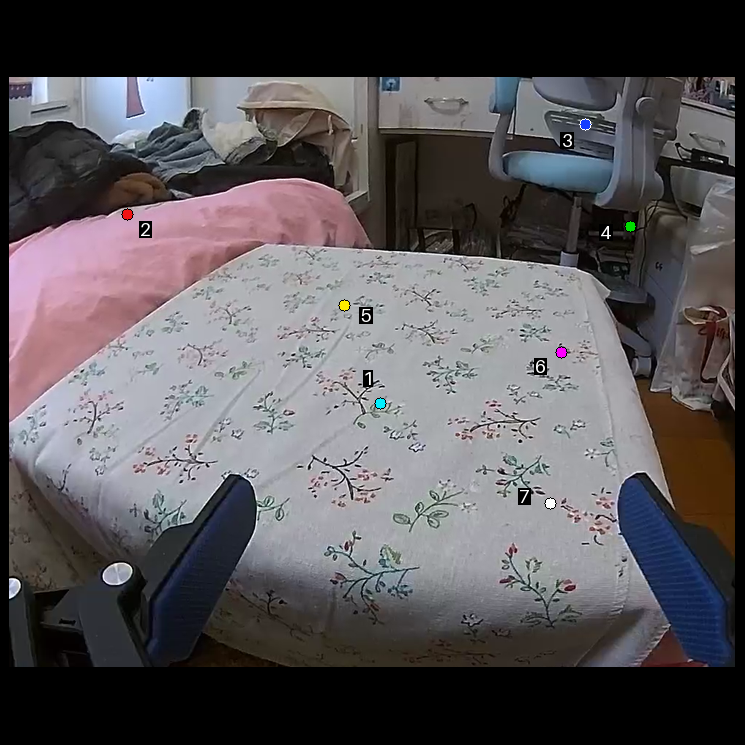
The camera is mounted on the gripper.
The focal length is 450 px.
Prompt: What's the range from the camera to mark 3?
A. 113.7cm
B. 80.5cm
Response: B

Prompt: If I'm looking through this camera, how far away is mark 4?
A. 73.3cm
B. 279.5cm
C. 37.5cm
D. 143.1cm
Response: D

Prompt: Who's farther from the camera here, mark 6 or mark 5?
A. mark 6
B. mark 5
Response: B

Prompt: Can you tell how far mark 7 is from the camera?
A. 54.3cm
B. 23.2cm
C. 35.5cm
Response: B

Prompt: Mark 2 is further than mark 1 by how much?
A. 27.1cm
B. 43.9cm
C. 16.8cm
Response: B

